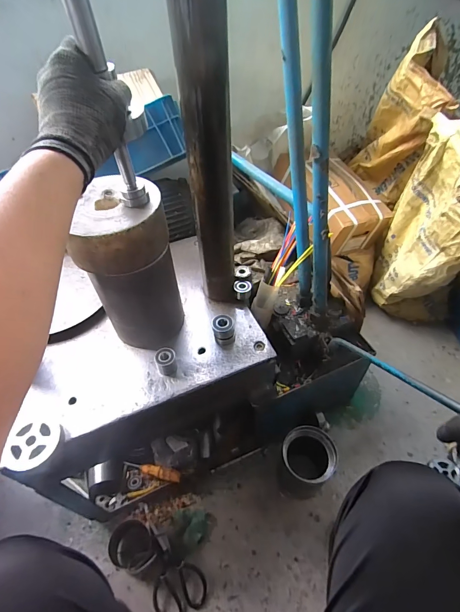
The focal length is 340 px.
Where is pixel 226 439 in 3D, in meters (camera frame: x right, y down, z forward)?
(-0.010, 0.356, 0.895)

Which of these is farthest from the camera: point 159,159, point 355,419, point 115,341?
point 355,419

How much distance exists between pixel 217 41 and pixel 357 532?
0.598 meters

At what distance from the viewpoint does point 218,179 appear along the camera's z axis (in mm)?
494

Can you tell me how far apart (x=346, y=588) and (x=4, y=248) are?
0.513 metres

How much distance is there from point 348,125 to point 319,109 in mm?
1000

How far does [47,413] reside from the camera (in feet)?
1.722

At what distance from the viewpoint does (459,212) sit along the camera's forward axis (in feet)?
2.439

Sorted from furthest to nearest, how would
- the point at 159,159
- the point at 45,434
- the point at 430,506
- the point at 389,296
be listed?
1. the point at 389,296
2. the point at 159,159
3. the point at 45,434
4. the point at 430,506

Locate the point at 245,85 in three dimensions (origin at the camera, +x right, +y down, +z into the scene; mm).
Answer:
(48, -680, 1037)

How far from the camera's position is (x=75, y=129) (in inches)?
12.13

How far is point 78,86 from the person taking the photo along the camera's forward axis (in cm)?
31.2

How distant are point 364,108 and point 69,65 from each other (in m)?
1.285

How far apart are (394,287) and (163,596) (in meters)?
0.990

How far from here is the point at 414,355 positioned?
1.117 m

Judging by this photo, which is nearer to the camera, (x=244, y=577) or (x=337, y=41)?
(x=244, y=577)

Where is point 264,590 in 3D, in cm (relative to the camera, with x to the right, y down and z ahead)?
(7.5, 62.2, 73.5)

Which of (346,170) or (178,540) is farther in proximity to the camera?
(346,170)

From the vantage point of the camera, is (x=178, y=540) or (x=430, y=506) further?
(x=178, y=540)

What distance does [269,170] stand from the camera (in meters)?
1.224

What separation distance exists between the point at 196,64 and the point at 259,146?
845 millimetres

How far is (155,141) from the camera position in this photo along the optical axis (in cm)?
72.5

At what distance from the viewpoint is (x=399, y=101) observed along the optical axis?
0.969 meters
